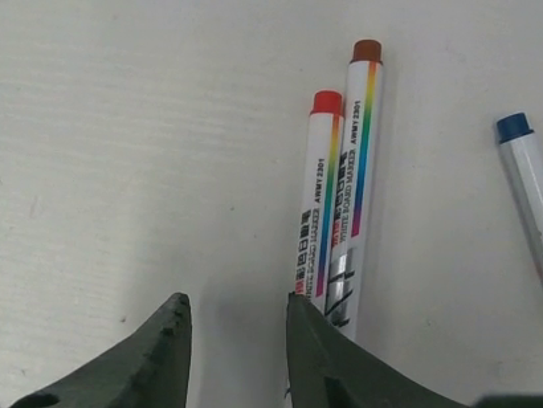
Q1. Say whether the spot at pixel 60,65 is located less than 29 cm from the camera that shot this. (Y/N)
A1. Y

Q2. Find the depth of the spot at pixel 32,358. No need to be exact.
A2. I'd estimate 0.16 m.

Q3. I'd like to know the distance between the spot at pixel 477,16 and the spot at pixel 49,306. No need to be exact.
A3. Straight line: 0.17 m.

